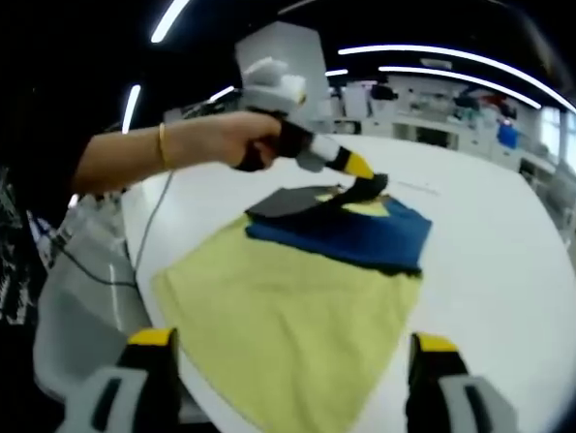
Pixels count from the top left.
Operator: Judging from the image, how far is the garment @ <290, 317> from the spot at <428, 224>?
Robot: 28.0 cm
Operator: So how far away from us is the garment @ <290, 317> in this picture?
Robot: 20.9 cm
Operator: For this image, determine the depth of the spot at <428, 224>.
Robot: 29.7 cm
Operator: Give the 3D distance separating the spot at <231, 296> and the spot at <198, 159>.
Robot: 17.9 cm
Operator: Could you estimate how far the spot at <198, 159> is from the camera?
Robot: 19.8 cm
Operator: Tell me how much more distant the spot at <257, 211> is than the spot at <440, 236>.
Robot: 15.6 cm
